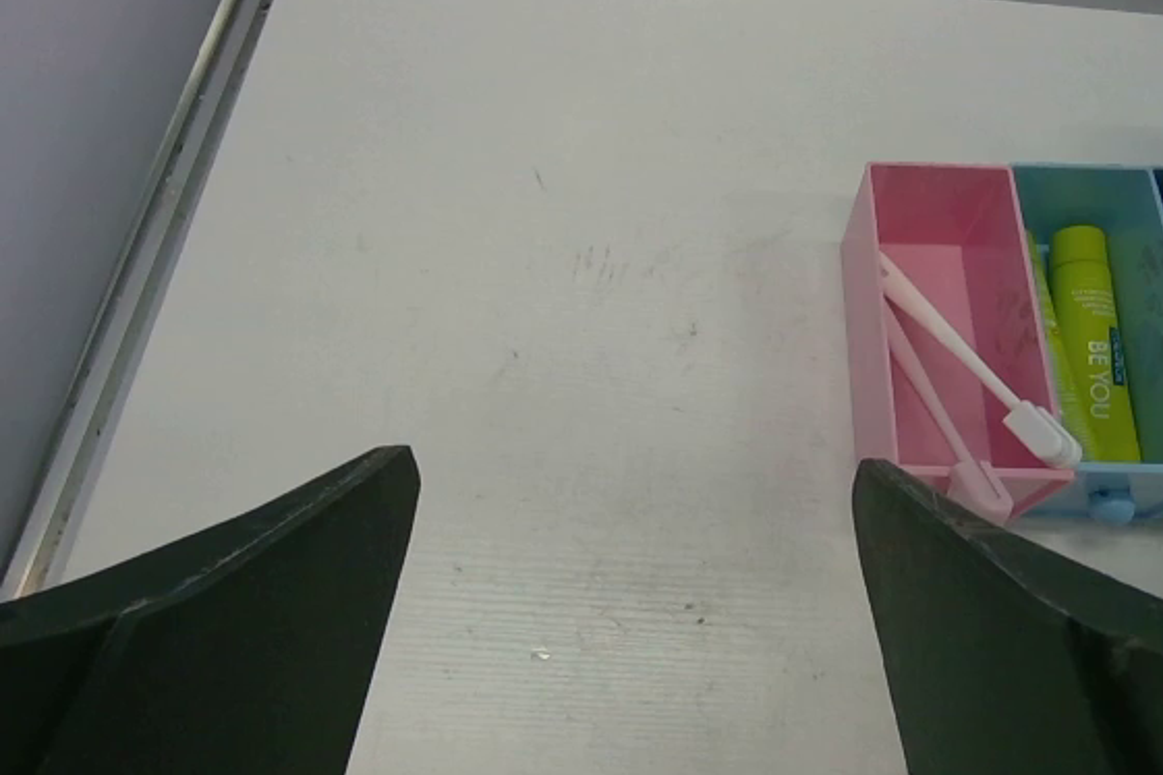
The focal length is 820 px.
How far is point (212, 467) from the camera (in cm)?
39.9
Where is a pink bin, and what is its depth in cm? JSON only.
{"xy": [933, 204], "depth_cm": 43.3}
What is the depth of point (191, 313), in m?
0.433
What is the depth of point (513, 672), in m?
0.366
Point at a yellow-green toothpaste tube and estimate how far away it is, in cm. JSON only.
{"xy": [1093, 338], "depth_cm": 41.8}
